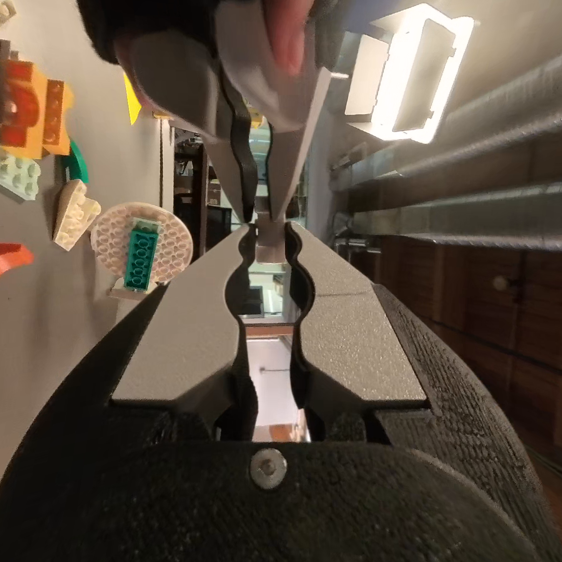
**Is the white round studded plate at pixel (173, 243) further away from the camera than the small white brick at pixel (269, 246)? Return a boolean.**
True

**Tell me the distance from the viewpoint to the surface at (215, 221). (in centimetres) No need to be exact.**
328 cm.

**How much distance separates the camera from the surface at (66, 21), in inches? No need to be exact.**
6 in.

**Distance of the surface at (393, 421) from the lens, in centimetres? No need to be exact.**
6 cm.

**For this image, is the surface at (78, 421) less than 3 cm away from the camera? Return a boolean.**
False

